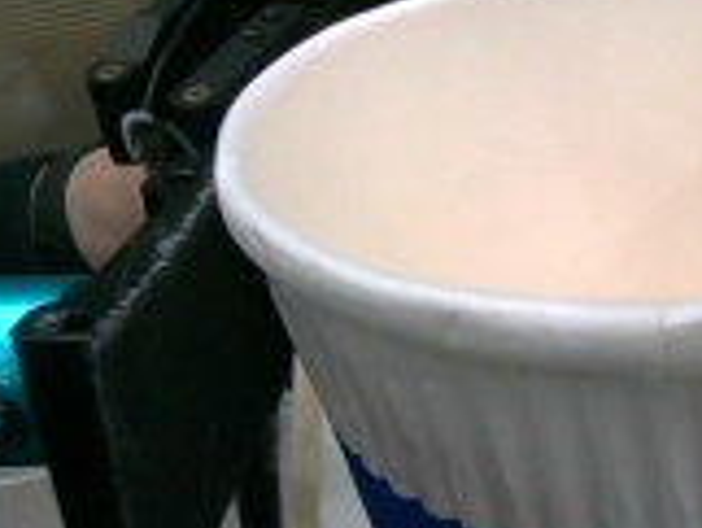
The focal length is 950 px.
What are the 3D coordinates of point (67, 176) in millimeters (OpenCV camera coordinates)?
(-87, -28, 327)

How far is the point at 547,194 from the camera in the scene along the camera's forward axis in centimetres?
10.4

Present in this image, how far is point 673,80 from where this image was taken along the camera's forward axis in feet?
0.327

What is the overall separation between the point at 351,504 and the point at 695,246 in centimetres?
30.9

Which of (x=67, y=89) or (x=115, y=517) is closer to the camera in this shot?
(x=115, y=517)

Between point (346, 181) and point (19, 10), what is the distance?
266.8 cm

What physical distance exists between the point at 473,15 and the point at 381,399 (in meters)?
0.048

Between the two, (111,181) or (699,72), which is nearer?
(699,72)

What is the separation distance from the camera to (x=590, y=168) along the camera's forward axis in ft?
0.342

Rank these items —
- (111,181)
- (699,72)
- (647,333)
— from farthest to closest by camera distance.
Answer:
1. (111,181)
2. (699,72)
3. (647,333)

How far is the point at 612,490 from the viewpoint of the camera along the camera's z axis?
0.061 meters

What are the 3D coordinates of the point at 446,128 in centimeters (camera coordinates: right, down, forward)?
(1.0, -1.4, 9.9)

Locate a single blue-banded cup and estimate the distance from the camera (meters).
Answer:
[664,381], 0.054 meters

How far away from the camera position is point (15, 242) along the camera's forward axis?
0.343 metres

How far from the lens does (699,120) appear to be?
100 millimetres

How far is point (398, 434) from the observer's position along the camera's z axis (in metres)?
0.071

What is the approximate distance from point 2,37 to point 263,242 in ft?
8.917

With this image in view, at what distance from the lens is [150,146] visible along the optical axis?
7.77 inches
